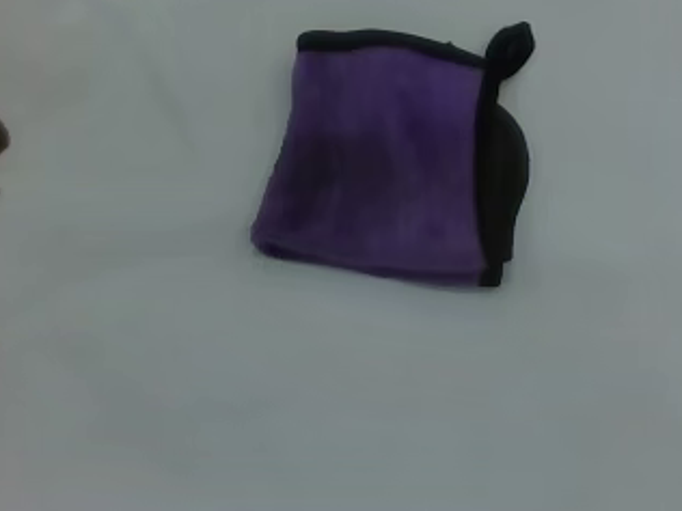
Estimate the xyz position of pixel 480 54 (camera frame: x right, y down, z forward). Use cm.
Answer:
(6.5, -9.5, 62.0)

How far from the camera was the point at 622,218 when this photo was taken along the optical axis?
57.0cm

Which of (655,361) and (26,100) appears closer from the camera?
(655,361)

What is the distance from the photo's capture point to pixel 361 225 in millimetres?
563

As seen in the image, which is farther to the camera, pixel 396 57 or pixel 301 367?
pixel 396 57

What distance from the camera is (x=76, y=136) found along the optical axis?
1.956 ft

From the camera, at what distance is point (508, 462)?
0.508 metres

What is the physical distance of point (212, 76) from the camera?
614 millimetres

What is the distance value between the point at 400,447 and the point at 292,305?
7.8 centimetres

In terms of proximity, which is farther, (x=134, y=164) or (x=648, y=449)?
(x=134, y=164)

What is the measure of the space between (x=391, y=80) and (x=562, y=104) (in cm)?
7.9

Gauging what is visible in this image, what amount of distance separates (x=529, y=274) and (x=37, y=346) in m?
0.207

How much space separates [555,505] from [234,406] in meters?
0.131

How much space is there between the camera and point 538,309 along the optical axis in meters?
0.545

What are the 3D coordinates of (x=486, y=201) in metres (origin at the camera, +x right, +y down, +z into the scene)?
(0.063, -0.023, 0.568)

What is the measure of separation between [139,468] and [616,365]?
0.639 ft

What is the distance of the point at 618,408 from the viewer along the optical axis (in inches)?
20.48

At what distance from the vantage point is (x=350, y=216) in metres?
0.566

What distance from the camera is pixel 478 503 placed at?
1.638ft

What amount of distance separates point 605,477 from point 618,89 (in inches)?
7.66

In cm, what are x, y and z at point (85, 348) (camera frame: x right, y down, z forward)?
(-10.5, 3.8, 53.7)
